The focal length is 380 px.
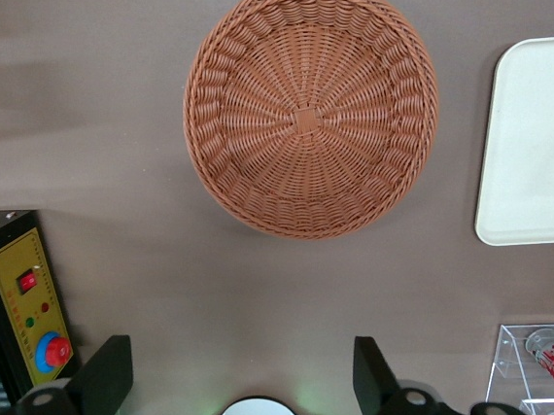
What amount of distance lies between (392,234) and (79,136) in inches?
17.91

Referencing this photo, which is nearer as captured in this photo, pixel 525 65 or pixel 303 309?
pixel 525 65

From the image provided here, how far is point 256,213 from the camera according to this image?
1.606 feet

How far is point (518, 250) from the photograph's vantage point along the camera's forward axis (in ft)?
1.787

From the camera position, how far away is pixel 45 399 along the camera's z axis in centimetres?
10.1

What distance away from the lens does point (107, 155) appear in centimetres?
51.6

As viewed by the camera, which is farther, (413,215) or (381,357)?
(413,215)

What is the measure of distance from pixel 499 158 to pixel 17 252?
0.654 metres

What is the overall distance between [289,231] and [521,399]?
52.5cm

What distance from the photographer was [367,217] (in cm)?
47.7

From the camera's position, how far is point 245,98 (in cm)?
47.3

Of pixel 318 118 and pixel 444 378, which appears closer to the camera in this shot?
pixel 318 118

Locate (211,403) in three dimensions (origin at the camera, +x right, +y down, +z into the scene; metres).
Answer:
(-0.118, 0.354, 0.664)

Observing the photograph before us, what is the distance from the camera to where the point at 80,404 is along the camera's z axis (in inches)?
4.29

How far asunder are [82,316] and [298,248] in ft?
1.234

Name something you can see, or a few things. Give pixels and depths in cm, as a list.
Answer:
- yellow panel (28, 303): 51.4 cm
- basket (311, 109): 47.4 cm

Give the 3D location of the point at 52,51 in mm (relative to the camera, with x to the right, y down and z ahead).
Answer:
(-280, -194, 473)

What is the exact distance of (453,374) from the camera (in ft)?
2.049
